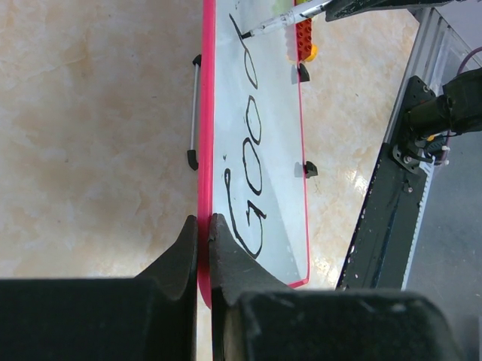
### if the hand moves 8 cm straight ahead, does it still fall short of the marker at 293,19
Yes

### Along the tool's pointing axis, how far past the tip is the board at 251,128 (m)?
0.089 m

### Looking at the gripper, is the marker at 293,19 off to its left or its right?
Right

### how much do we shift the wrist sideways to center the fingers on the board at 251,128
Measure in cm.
Right 3.0 cm

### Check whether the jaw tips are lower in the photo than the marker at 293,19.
Yes

